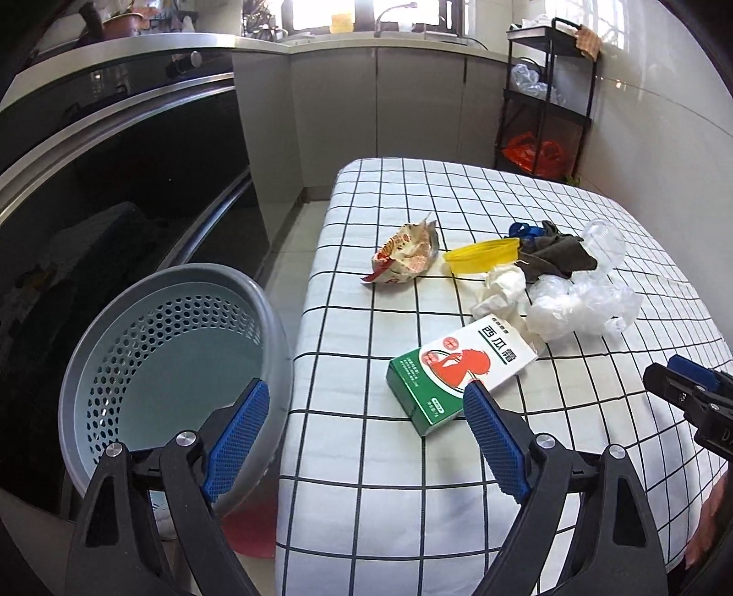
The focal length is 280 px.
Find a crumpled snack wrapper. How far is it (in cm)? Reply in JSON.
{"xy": [408, 252], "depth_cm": 28.0}
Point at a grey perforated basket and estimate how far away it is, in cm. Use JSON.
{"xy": [170, 349], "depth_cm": 30.0}
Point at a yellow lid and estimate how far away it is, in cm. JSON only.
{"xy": [481, 256], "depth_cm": 21.9}
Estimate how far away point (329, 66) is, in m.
0.81
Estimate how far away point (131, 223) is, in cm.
30.8
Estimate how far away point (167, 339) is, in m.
0.30
